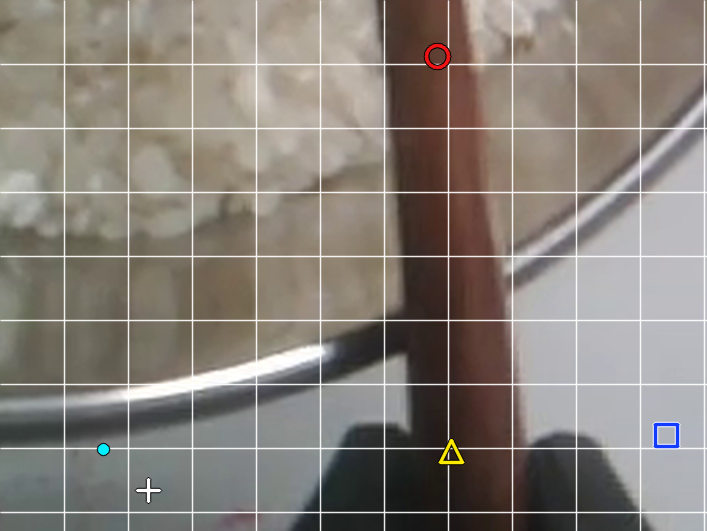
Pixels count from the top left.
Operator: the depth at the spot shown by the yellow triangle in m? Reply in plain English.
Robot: The spot shown by the yellow triangle lies at roughly 0.100 meters from the camera.
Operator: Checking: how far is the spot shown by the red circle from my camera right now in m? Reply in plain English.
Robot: The camera depth at the spot shown by the red circle is 0.100 meters.
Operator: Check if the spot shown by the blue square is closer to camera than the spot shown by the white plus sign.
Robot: Nope.
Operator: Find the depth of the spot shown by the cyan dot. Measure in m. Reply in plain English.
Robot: By my estimate, the spot shown by the cyan dot is 0.169 meters from the camera.
